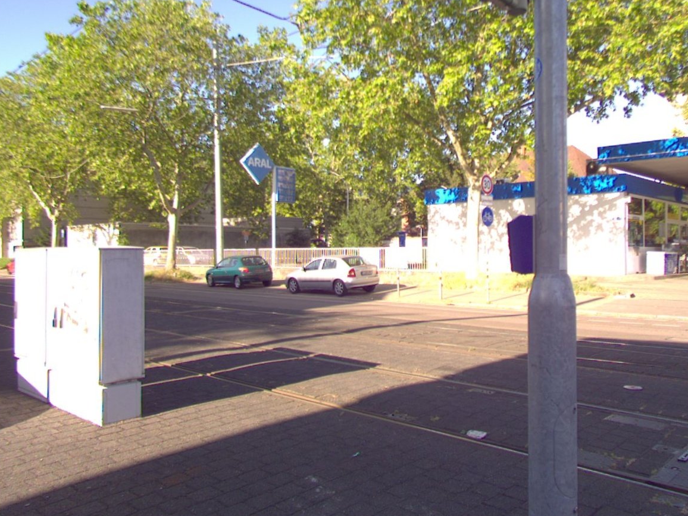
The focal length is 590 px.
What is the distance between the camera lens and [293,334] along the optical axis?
997 cm

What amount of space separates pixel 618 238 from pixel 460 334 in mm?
15265

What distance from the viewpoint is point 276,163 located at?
120ft

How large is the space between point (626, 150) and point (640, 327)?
1287cm

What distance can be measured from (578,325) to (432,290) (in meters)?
10.7

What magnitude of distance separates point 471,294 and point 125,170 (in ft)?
87.0

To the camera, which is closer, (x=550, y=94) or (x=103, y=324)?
(x=550, y=94)

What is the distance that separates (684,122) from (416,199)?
1180 inches

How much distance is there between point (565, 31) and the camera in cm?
184

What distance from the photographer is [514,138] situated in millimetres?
22786

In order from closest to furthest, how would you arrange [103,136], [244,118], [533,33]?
[533,33] → [103,136] → [244,118]

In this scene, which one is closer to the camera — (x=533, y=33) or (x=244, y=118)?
(x=533, y=33)

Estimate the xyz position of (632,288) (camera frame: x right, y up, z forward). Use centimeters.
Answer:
(943, -100, 1870)

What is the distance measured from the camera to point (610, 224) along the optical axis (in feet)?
73.0

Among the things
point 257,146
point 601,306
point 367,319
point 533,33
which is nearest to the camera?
point 533,33

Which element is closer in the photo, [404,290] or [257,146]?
[404,290]

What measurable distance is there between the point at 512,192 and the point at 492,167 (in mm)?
3442

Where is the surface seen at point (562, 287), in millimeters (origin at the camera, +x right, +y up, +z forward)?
(7087, -922, 18740)

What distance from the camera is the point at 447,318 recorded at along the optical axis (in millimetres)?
12391

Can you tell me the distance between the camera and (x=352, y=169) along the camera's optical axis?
181ft

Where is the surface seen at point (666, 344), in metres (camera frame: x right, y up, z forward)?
(4.62, -1.21, 8.17)

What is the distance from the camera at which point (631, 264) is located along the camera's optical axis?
2246cm

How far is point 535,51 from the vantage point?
1.80 meters
